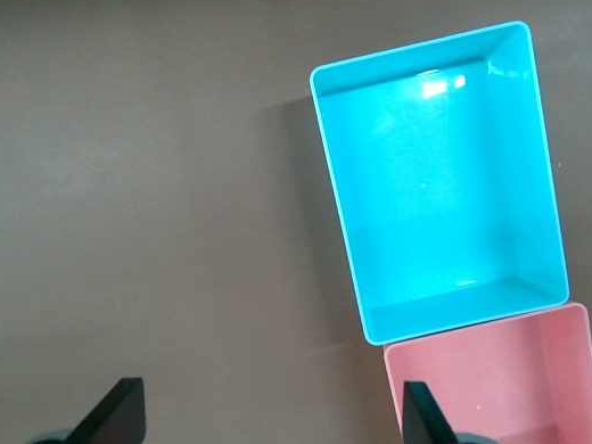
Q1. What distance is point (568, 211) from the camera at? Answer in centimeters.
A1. ~58.2 cm

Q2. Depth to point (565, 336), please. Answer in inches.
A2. ~21.4 in

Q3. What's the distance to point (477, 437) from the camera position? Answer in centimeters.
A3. ~61.6 cm

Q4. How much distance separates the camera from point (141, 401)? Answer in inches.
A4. ~5.9 in

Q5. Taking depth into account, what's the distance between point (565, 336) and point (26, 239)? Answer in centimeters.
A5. ~72.6 cm

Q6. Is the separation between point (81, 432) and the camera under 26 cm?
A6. yes

